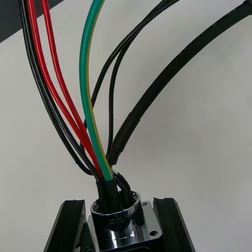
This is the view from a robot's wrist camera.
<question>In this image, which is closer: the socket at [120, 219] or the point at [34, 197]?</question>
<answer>the socket at [120, 219]</answer>
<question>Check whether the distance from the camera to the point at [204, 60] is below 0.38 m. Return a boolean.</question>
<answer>true</answer>
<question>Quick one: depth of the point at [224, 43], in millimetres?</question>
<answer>~236 mm</answer>
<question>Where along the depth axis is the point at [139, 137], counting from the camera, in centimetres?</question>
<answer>~22.6 cm</answer>
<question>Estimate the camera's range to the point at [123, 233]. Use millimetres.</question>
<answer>~89 mm</answer>
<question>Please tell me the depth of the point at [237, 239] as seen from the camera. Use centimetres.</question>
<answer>~25.6 cm</answer>
